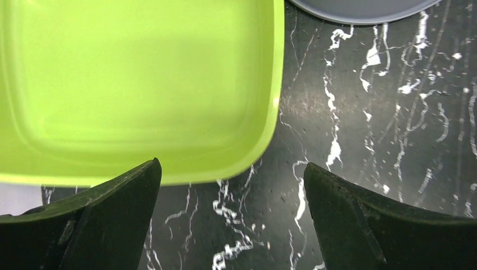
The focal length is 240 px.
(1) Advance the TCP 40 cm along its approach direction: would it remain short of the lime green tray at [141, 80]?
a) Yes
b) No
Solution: b
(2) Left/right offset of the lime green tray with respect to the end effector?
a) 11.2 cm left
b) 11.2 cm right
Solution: a
